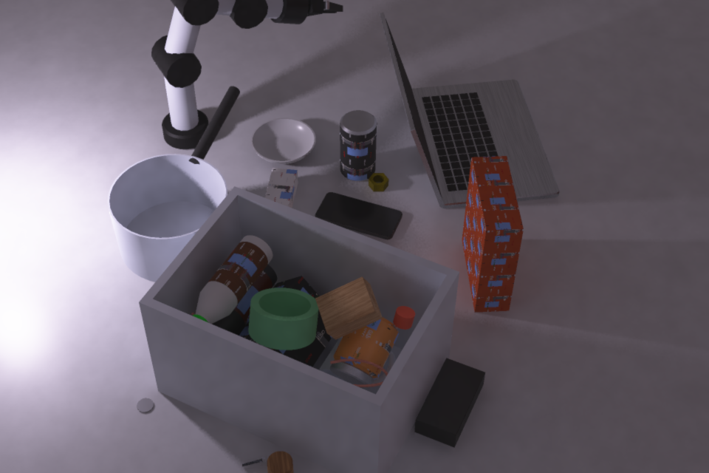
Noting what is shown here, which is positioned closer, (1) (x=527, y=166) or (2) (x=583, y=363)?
(2) (x=583, y=363)

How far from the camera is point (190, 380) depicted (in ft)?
5.385

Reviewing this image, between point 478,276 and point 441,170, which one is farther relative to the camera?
point 441,170

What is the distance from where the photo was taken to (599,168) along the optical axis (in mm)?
2060

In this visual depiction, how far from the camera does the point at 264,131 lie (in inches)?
82.60

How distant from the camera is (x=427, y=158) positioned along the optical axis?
193.2 cm

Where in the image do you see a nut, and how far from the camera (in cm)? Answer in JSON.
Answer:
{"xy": [378, 179], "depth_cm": 202.8}

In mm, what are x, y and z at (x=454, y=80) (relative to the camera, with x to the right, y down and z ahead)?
(202, -315, 2229)

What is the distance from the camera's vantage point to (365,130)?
194.6cm

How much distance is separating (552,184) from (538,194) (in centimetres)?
3.9

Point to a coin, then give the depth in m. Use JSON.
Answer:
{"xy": [145, 405], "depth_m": 1.697}

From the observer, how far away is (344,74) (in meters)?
2.241

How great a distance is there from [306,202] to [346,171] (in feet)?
0.315

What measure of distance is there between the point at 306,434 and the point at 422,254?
453mm

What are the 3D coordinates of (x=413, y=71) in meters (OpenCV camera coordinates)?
(0.120, -0.337, 2.249)

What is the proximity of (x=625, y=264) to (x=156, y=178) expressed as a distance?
83.1 cm

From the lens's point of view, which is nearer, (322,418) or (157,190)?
(322,418)

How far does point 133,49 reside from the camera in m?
2.289

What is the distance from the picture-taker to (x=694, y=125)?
214.4 centimetres
